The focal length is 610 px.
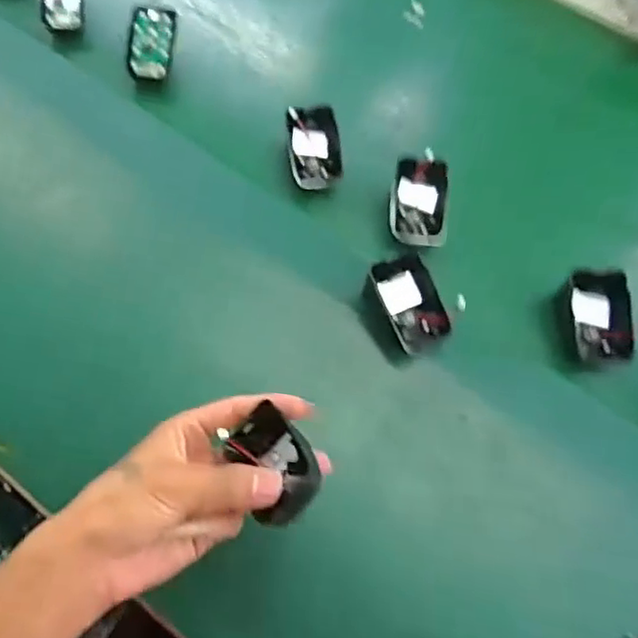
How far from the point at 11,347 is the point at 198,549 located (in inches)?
9.57

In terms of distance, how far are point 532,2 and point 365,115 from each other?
0.27 m

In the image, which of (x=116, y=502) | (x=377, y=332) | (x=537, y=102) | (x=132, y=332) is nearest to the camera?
(x=116, y=502)

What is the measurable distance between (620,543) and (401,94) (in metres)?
0.69

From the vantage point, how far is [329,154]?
20.71 inches

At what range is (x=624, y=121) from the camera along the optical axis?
0.77 meters

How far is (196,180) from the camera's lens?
0.54 m

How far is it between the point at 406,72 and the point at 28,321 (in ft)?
2.21

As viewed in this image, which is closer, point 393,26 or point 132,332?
point 132,332

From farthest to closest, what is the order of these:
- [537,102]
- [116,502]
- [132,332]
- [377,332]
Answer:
1. [537,102]
2. [132,332]
3. [377,332]
4. [116,502]

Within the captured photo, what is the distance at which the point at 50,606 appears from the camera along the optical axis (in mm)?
298

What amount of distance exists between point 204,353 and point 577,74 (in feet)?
1.89

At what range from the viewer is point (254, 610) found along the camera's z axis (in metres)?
0.41

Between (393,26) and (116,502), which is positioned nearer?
(116,502)

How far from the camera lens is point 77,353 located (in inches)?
19.85

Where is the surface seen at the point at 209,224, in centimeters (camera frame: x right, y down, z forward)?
(-10.3, -8.7, 54.6)

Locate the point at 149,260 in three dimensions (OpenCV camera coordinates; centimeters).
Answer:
(-15.5, -5.3, 53.2)

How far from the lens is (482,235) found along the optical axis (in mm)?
935

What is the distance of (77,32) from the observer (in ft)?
1.85

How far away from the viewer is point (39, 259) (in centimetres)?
48.0

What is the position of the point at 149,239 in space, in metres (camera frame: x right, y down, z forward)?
(-0.155, -0.072, 0.530)

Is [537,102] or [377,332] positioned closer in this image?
[377,332]

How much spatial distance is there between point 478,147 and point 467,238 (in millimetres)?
132
